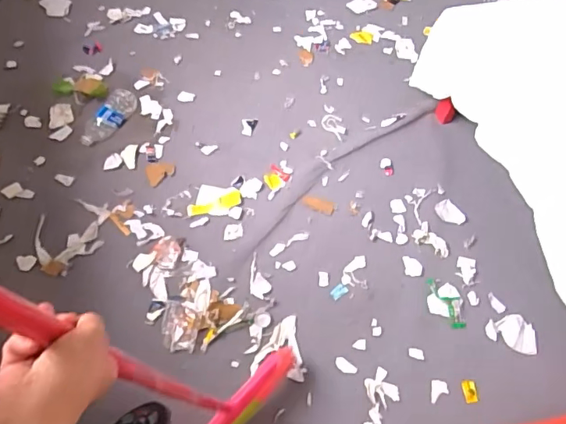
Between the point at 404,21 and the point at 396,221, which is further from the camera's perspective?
the point at 404,21

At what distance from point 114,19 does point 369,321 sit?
1464mm

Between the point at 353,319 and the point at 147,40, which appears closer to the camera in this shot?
the point at 353,319

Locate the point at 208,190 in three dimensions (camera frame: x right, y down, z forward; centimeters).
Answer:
(-21.9, -6.3, 146.5)

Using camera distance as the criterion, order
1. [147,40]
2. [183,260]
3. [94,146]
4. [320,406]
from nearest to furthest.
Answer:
[320,406]
[183,260]
[94,146]
[147,40]

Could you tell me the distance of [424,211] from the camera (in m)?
1.453

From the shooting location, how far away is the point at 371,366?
121.3 centimetres

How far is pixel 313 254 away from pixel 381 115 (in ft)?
1.826

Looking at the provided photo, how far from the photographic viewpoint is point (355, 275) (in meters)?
1.341

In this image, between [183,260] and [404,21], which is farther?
[404,21]

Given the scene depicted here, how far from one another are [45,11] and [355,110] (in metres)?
1.231

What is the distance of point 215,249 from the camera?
1.376m

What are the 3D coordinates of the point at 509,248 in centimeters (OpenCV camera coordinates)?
(63.0, 10.1, 132.4)

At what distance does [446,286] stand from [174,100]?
3.428 ft

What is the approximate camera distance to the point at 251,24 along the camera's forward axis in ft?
6.260

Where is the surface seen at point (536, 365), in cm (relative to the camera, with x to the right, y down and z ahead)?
(61.7, 37.5, 115.2)

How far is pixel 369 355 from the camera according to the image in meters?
1.226

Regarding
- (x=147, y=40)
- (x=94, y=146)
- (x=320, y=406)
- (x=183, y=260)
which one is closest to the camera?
(x=320, y=406)

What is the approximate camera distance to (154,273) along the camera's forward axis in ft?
4.315

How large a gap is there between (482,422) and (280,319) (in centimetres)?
54.4

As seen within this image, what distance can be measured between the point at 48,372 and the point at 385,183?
1.264 meters

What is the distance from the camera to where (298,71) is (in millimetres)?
1762

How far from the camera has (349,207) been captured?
57.28 inches
